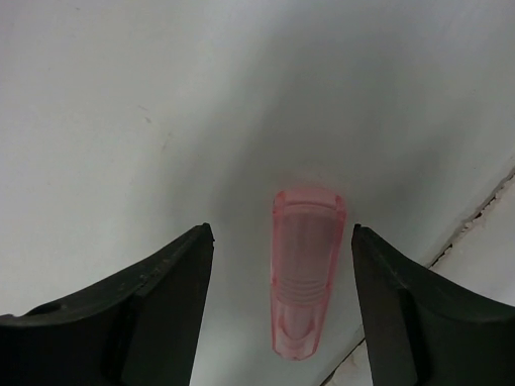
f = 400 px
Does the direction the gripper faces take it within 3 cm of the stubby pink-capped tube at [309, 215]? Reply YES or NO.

YES.

